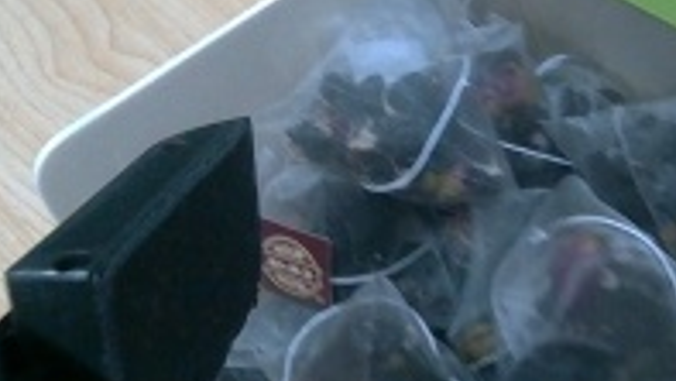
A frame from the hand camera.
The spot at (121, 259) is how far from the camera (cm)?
6.9
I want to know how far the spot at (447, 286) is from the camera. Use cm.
17.5
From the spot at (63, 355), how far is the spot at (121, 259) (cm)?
0.9
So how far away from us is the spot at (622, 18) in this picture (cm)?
17.2
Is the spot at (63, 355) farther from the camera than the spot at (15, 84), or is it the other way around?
spot at (15, 84)
